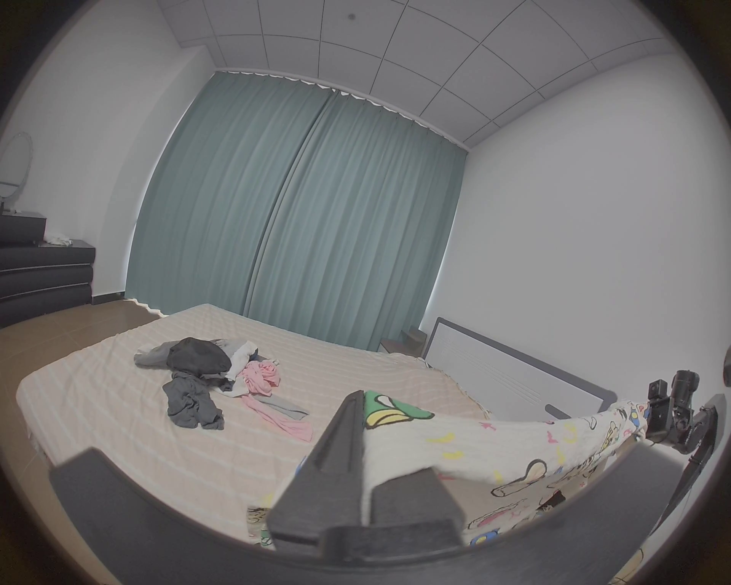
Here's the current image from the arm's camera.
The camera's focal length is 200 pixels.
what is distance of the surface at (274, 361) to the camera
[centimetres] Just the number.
93.4

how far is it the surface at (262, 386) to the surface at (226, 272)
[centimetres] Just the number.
137.7

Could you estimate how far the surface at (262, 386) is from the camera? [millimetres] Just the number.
656

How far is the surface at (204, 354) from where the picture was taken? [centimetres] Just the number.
54.6

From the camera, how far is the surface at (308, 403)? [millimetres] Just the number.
742

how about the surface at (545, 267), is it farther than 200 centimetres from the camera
nope

